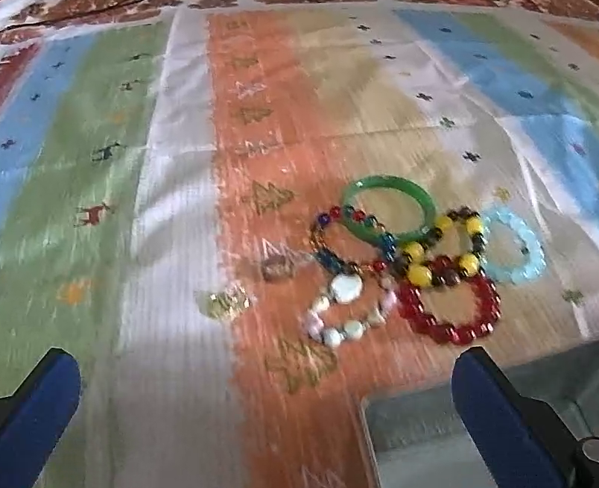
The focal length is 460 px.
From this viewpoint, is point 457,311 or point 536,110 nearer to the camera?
point 457,311

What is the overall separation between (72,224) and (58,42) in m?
0.50

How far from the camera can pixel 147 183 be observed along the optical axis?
36.5cm

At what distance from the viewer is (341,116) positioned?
0.44m

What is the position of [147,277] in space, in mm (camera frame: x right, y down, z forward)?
(-101, 23, 292)

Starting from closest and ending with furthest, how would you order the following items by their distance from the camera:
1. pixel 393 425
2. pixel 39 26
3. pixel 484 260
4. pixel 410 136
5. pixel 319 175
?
pixel 393 425, pixel 484 260, pixel 319 175, pixel 410 136, pixel 39 26

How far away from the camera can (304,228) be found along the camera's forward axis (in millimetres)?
332

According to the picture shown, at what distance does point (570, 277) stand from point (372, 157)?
196mm

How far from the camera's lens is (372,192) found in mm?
364

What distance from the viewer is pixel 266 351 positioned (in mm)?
256

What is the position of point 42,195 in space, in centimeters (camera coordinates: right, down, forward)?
(-22.4, -4.1, 35.5)

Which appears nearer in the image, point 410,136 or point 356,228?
point 356,228

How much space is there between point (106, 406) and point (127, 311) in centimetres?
6.7

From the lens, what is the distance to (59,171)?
37.9 cm

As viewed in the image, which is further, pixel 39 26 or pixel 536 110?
pixel 39 26

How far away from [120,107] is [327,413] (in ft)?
1.30

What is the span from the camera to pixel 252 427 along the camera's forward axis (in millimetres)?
221

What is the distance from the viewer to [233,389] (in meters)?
0.24

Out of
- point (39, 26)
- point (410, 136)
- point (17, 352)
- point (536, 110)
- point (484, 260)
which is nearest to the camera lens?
point (17, 352)

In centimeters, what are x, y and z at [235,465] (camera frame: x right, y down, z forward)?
(-3.0, 10.9, 20.5)

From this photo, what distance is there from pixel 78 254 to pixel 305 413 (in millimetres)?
197

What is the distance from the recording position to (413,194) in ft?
1.19

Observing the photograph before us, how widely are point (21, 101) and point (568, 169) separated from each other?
25.14 inches
